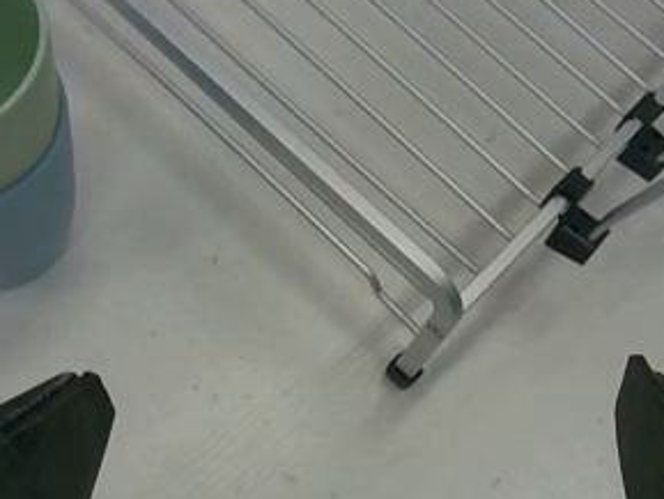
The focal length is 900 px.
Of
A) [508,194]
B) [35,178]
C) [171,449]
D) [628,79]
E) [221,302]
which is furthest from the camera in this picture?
[628,79]

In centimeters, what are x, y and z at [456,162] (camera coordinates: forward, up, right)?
(45.9, 4.4, 6.4)

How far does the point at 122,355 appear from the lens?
39.8 cm

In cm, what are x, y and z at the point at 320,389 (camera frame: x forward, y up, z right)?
(40.3, -6.3, -0.5)

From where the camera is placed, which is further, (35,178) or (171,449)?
(171,449)

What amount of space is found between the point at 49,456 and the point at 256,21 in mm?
379

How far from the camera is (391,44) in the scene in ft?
1.58

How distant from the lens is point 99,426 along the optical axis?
0.15m

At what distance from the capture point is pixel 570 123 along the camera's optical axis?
1.560 ft

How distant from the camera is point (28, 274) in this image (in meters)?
0.39

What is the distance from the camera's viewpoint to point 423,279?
330 millimetres

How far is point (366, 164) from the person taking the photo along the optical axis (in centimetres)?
45.2

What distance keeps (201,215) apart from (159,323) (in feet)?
0.18

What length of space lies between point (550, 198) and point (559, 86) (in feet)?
0.44

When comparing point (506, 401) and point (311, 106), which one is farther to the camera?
point (311, 106)

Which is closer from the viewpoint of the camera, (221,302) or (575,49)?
(221,302)

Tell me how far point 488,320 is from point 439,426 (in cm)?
5.8

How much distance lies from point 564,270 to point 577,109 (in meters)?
0.10

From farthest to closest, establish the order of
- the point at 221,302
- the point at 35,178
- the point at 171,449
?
1. the point at 221,302
2. the point at 171,449
3. the point at 35,178

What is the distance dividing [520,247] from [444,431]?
0.319ft

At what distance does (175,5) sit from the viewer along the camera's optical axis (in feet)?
1.55

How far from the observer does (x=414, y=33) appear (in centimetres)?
48.4

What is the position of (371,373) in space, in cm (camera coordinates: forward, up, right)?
(41.0, -5.7, 1.8)
